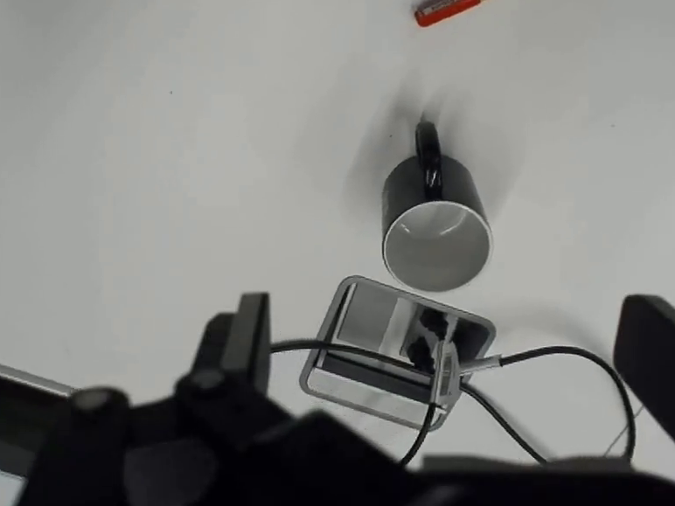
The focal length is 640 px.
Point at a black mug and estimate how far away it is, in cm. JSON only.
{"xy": [437, 238], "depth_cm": 55.1}
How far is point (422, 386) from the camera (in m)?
0.642
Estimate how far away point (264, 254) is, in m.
0.608
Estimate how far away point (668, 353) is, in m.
0.140
